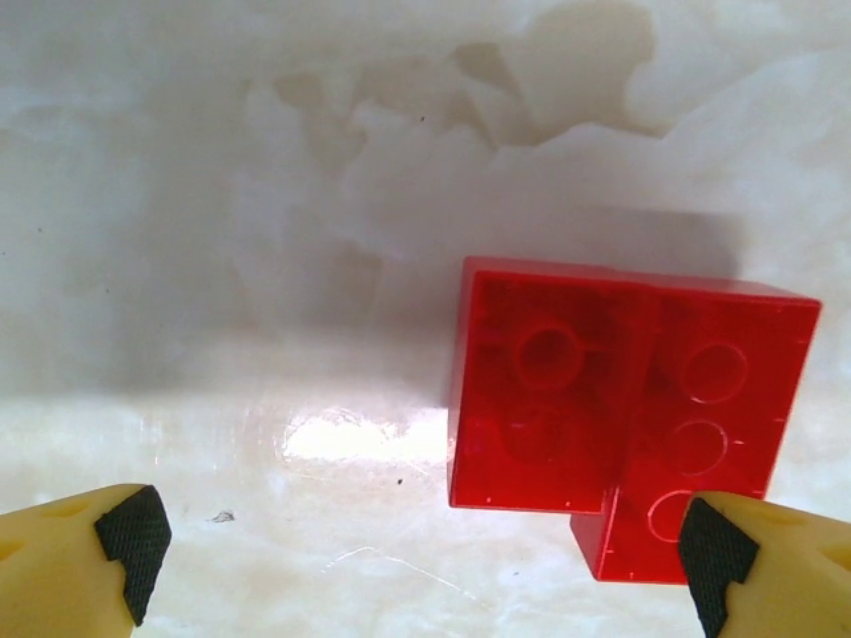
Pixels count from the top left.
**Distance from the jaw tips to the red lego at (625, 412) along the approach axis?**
0.014 m

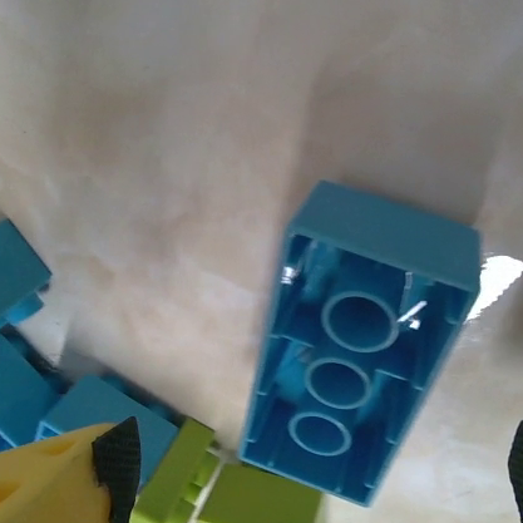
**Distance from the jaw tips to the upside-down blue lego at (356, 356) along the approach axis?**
0.009 m

